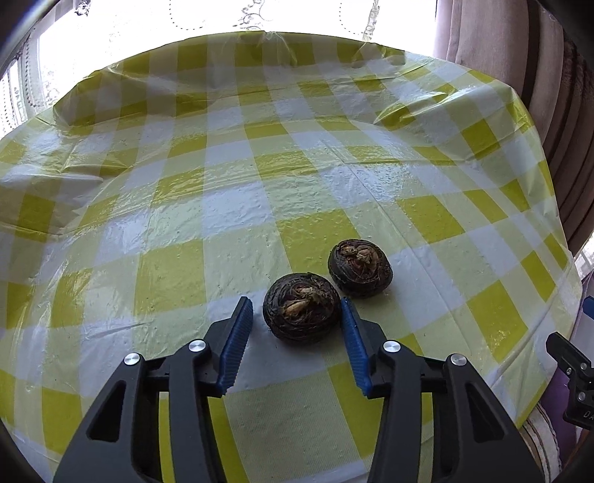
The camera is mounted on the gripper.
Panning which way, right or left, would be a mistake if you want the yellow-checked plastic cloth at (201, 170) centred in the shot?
right
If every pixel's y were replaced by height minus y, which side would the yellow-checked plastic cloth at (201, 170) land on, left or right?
left
